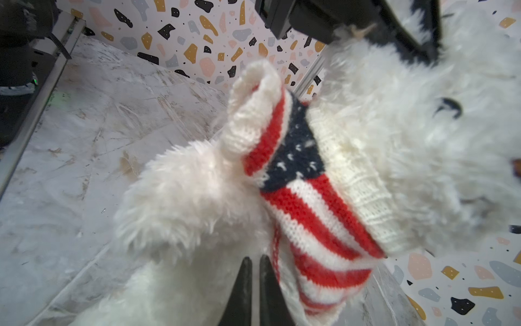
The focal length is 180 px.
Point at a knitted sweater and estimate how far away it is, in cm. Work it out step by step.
Position in the image: (324, 194)
Edge pixels: (262, 61), (356, 292)
Apparent size = sqrt((356 - 262)^2 + (292 - 61)^2) = 249 px
Real size: about 11.3 cm
Distance from the camera = focal length * real size / apparent size = 180 * 11.3 / 249 = 8.2 cm
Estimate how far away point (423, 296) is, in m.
0.473
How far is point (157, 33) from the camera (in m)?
0.525
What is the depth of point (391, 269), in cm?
52.8
